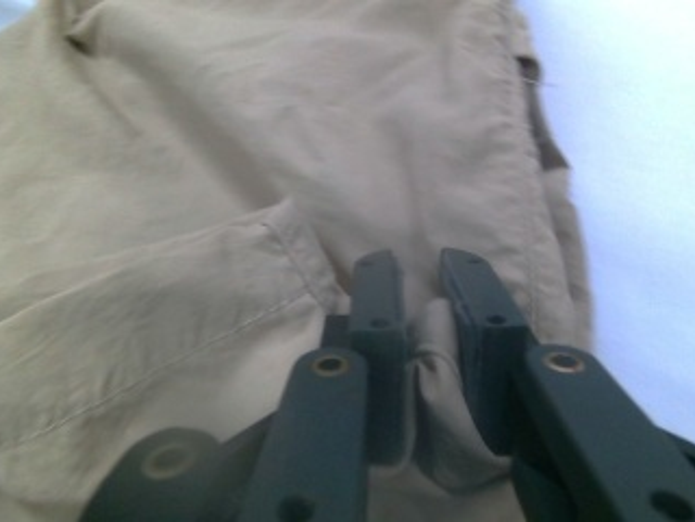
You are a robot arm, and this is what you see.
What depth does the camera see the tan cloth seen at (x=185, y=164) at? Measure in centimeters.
about 18.4 centimeters
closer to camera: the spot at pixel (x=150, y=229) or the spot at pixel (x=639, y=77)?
the spot at pixel (x=150, y=229)
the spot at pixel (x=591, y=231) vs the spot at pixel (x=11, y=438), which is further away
the spot at pixel (x=591, y=231)
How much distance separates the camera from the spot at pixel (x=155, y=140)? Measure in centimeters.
about 19.2 centimeters
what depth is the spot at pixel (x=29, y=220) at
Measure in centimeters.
about 18.4 centimeters
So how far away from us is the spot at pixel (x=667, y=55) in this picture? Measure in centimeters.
about 20.6 centimeters
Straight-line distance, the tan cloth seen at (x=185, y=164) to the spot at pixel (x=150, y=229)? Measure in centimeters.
about 3.1 centimeters
